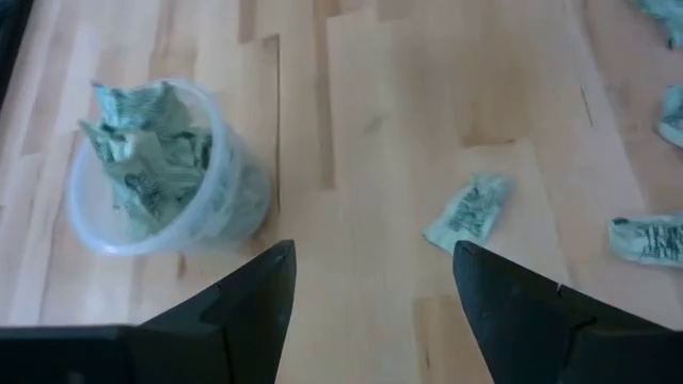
<question>How far from the camera would you say the single sachet located at (467, 211) is?
A: 9.8 cm
B: 20.9 cm</question>
<answer>B</answer>
<question>Whats the length of the single sachet located at (467, 211)
A: 3.4 cm
B: 2.0 cm
C: 1.2 cm
D: 5.8 cm</question>
<answer>D</answer>
<question>I'm curious how wide the single sachet located at (467, 211) is.
A: 2.9 cm
B: 1.7 cm
C: 1.0 cm</question>
<answer>A</answer>
